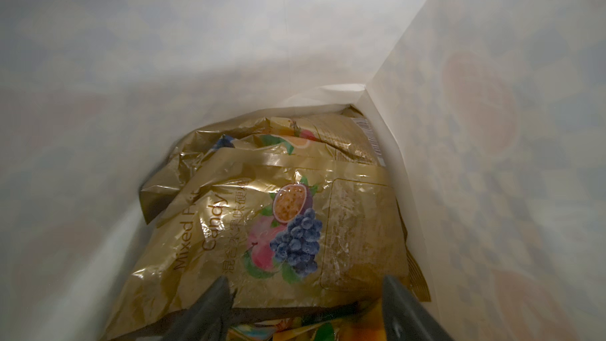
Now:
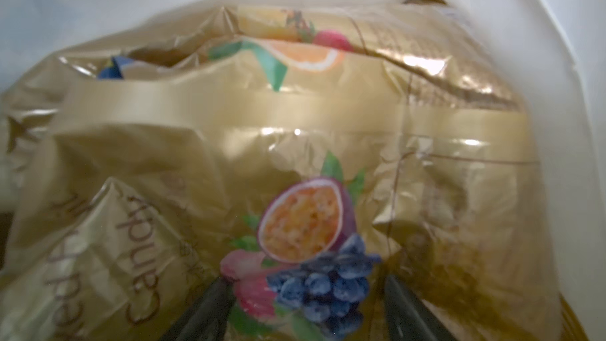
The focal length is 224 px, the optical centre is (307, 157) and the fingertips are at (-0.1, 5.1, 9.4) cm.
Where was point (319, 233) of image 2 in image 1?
[296, 203]
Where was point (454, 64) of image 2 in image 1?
[352, 146]
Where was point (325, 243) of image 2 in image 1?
[298, 209]
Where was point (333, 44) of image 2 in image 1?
[308, 136]
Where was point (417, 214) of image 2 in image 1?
[338, 203]
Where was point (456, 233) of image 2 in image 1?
[354, 211]
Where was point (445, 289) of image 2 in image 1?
[350, 238]
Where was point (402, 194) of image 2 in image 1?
[332, 194]
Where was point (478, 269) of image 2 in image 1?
[364, 228]
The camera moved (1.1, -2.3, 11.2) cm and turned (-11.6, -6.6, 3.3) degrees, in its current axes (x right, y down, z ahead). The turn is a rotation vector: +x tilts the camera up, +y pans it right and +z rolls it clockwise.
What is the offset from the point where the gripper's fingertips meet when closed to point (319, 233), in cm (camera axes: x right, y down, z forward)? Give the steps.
Same point in image 1: (296, 203)
Lens distortion: small
Corrected for the turn = (296, 203) rotated by (11.6, 6.6, -3.3) degrees = (323, 157)
Parallax in y = 157 - 233 = -76 px
Pixels from centre = 157 - 157 = 0 px
Depth = (focal length * move down - pixels from centre * move ahead) / parallax = (224 * (-2.3) - 0 * 11.2) / (-76) = (-515.2 - 0) / (-76) = -515.2 / (-76) = 6.8 cm
Right of the camera = (x - centre x) * depth / focal length = (319 - 307) * 6.8 / 224 = 0.4 cm
Down from the camera = (y - centre y) * depth / focal length = (233 - 157) * 6.8 / 224 = 2.3 cm
Offset = (right, down, depth) - fingertips = (0.4, 2.3, 6.8) - (-0.1, 5.1, 9.4) = (0.5, -2.8, -2.6) cm
Between the fingers? no
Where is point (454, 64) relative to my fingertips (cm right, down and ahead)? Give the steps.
Same point in image 1: (352, 146)
Lens distortion: small
Corrected for the turn = (352, 146) rotated by (11.6, 6.6, -3.3) degrees = (380, 95)
Parallax in x = 380 - 454 = -74 px
Pixels from centre = 380 - 307 = 73 px
Depth = (focal length * move right - pixels from centre * move ahead) / parallax = (224 * 1.1 - 73 * 11.2) / (-74) = (246.4 - 817.6) / (-74) = -571.2 / (-74) = 7.7 cm
Right of the camera ≈ 5.1 cm
Down from the camera ≈ -3.0 cm
Offset = (right, down, depth) - fingertips = (5.1, -3.0, 7.7) - (-0.1, 5.1, 9.4) = (5.2, -8.1, -1.7) cm
Between the fingers? no
